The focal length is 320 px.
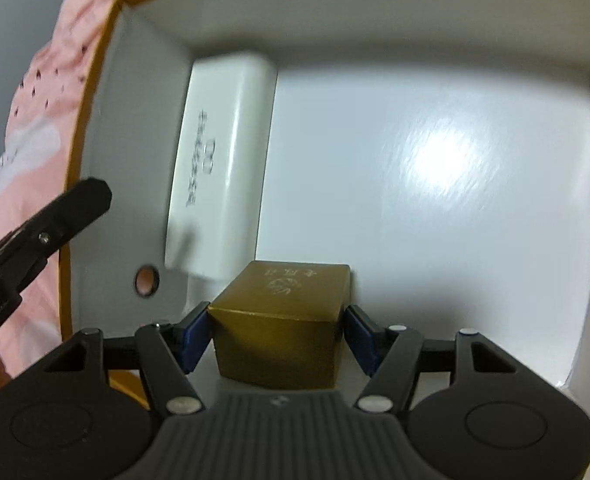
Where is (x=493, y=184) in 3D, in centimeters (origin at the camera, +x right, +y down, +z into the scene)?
(12.2, -3.3, 17.1)

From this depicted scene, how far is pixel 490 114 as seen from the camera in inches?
6.62

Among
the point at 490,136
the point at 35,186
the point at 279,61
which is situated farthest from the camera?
the point at 35,186

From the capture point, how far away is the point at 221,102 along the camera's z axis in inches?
8.57

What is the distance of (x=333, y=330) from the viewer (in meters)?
0.118

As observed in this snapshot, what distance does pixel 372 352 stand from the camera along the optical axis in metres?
0.101

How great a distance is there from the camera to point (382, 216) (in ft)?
0.653

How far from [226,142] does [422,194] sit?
0.136m

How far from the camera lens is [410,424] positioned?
0.166 feet

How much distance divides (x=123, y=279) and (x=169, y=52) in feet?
0.582

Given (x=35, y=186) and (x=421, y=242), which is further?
(x=35, y=186)

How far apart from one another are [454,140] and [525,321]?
0.399 ft

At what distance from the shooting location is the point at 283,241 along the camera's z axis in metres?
0.226

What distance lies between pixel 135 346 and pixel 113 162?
156mm

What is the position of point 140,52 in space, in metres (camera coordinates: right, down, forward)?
(-0.110, -0.134, 0.187)

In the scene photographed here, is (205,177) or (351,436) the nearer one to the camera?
(351,436)

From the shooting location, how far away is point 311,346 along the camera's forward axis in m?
0.122

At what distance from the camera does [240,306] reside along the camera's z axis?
0.127m

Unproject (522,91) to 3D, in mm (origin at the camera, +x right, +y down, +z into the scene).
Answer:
(148, -94, 156)

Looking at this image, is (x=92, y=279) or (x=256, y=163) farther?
(x=256, y=163)

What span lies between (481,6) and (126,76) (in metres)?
0.226

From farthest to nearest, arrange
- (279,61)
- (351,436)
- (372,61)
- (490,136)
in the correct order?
1. (279,61)
2. (372,61)
3. (490,136)
4. (351,436)

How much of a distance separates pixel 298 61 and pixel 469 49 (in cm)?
12.4
